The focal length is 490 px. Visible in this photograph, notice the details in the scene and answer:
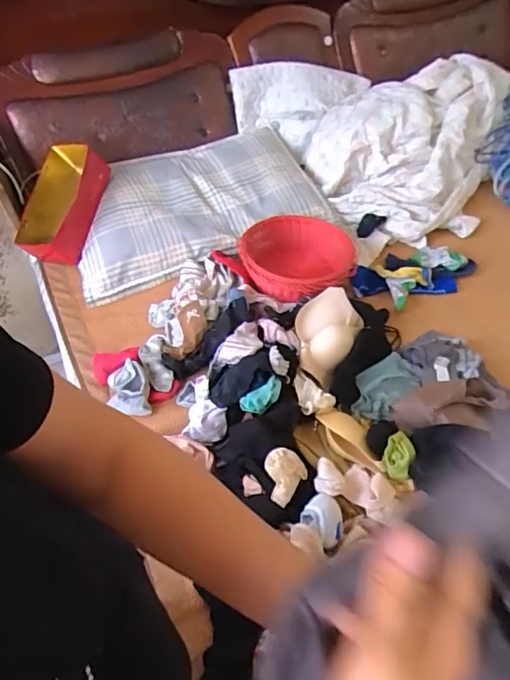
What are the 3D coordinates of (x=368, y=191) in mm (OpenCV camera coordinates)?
(310, -405, 1348)

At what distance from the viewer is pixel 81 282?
1.194m

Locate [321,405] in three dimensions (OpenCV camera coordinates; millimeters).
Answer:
(126, 123, 937)

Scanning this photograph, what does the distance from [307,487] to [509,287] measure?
2.548 ft

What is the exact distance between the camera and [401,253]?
1.283 meters

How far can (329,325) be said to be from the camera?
1.030 meters

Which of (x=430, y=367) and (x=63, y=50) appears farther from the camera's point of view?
(x=63, y=50)

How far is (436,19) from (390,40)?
0.262m

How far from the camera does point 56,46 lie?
1.416 metres

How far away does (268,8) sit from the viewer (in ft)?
4.742

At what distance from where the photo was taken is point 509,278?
4.119 ft

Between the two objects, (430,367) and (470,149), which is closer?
(430,367)

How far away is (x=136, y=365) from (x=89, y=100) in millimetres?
813

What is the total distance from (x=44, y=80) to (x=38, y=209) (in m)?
0.372

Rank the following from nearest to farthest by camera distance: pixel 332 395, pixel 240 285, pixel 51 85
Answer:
pixel 332 395, pixel 240 285, pixel 51 85

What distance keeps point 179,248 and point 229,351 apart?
0.366 meters

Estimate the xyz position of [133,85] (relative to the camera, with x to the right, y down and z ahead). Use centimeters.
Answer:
(-34.5, -72.1, 140.1)

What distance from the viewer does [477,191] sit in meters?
1.395

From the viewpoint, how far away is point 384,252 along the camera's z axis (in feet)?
4.242

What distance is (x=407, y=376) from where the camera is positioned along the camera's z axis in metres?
1.042

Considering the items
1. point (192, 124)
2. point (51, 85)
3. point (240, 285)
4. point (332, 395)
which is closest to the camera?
point (332, 395)

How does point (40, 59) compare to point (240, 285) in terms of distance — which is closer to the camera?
point (240, 285)

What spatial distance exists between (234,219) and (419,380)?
62.1 centimetres
